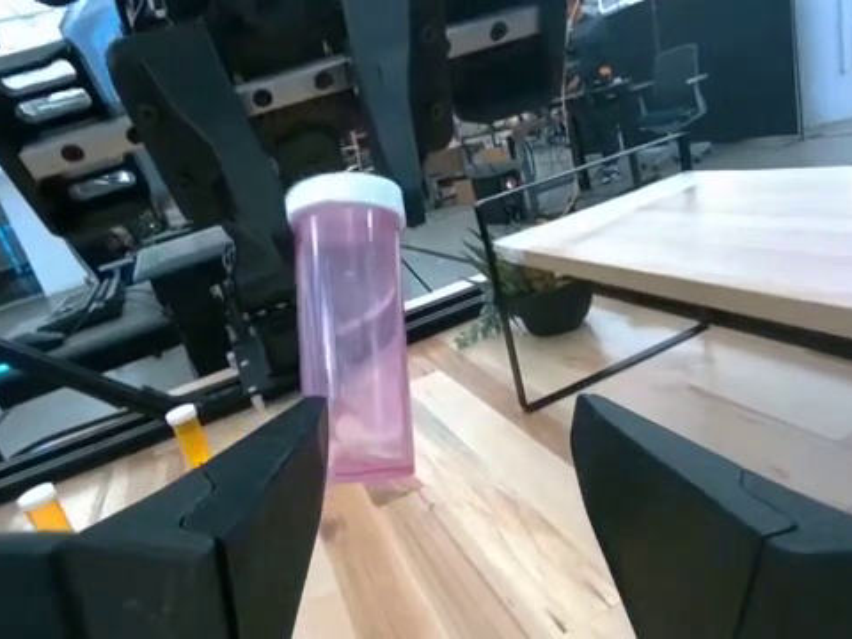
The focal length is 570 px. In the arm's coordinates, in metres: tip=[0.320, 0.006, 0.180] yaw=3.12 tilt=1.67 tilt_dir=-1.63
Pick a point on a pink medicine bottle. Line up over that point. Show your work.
Pink medicine bottle: pixel (354, 329)
Where the gripper would land: below the picture
Gap right in the picture ≈ -0.014 m
Gap up in the picture ≈ 0.011 m
Picture right, in the arm's axes = (cos(yaw), sin(yaw)) = (cos(3.12), sin(3.12)) = (-1.000, 0.022)
Picture up, in the arm's axes = (-sin(yaw), cos(yaw)) = (-0.022, -1.000)
Move = gap right × picture right + gap up × picture up = -0.014 × (-1.000, 0.022) + 0.011 × (-0.022, -1.000) = (0.014, -0.011) m
Goal = tip + move = (0.320, 0.006) + (0.014, -0.011) = (0.334, -0.005) m
Distance to move = √(0.014² + (-0.011)²) = 0.018 m
Lined up before the move (within 0.02 m)? 0.018 < 0.02, so yes
